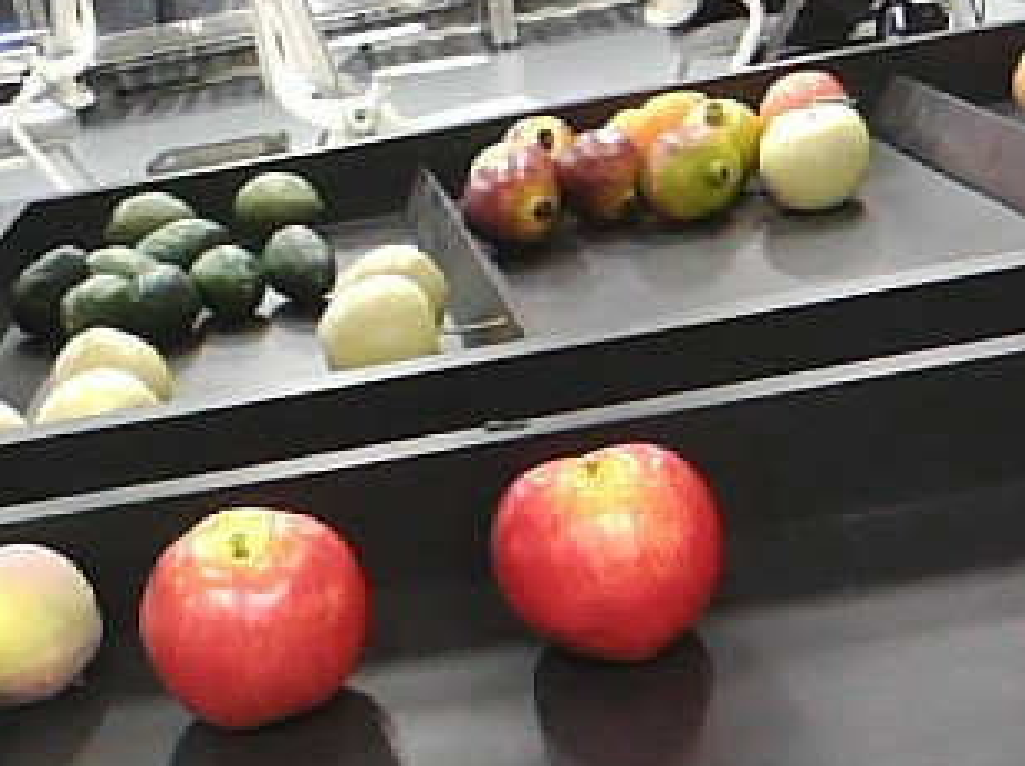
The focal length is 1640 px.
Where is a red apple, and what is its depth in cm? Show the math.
Pixel: (257, 605)
Endpoints: (140, 618), (366, 618)
Apparent span = 366 - 140 = 226 px
Real span: about 9.6 cm
Distance from the camera = focal length * real span / apparent span = 1640 * 9.6 / 226 = 69.7 cm
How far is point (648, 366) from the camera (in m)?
0.88
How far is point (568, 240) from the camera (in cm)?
137.0
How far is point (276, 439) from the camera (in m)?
0.90
